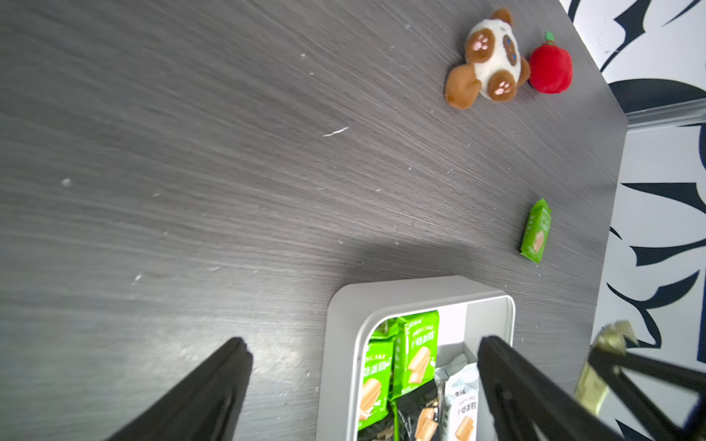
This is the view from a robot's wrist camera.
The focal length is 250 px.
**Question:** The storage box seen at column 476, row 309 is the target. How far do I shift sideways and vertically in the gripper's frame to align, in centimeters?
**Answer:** The alignment correction needed for the storage box seen at column 476, row 309 in the end effector's frame is 14.2 centimeters right and 13.6 centimeters down.

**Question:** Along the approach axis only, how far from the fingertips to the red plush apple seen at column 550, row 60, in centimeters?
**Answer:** Approx. 31.0 centimeters.

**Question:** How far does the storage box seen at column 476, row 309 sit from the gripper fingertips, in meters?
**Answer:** 0.246 meters away.

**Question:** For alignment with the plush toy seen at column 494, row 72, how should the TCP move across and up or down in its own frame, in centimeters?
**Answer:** To center the plush toy seen at column 494, row 72 on the tool axis, the gripper moves 14.3 centimeters right and 9.6 centimeters up.

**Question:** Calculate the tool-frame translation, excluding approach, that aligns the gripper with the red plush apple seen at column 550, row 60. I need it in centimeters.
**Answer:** The alignment correction needed for the red plush apple seen at column 550, row 60 in the gripper's own frame is 25.4 centimeters right and 11.1 centimeters up.

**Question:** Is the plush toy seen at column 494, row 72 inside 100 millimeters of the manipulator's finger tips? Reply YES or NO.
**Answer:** NO

